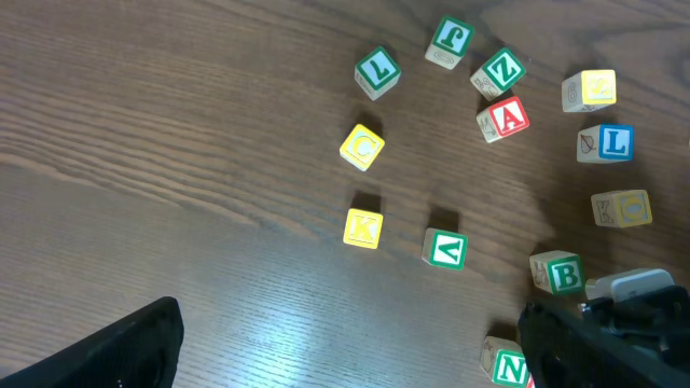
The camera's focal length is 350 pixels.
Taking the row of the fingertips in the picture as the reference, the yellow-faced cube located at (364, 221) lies above it.
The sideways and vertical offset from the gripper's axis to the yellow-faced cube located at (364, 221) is 1.5 centimeters to the right and 8.2 centimeters down.
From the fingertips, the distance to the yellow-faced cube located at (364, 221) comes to 20.8 centimeters.
